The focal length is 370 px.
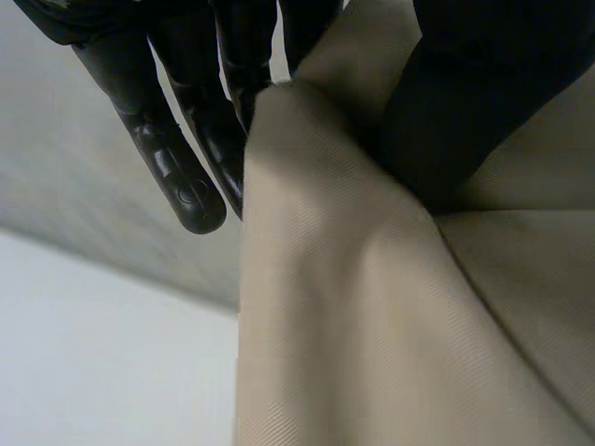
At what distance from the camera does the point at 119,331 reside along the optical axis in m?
0.56

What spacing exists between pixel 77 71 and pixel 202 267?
1.203 ft

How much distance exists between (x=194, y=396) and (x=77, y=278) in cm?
26.9

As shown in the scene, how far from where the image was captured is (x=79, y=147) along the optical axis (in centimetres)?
57.5

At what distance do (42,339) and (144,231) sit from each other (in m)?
0.22

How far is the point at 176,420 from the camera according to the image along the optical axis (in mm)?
501

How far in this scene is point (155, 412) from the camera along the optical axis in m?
0.50

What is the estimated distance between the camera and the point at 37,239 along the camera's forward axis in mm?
610

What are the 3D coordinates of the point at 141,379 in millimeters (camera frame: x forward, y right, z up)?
(520, -223, -223)

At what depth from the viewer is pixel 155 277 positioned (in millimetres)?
670

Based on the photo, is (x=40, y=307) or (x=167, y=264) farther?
(x=167, y=264)

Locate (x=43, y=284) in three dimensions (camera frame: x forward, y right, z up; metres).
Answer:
(0.555, -0.386, -0.093)

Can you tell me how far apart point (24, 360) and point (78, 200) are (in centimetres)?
24.9

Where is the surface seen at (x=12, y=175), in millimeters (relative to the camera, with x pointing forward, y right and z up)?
(572, -445, 74)

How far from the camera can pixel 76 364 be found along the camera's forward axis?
0.50m

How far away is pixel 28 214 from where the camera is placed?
0.60m

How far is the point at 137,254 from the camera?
2.125 feet

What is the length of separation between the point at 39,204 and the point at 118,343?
0.866 feet

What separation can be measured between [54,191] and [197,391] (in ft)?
1.28

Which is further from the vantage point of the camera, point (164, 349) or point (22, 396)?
point (164, 349)
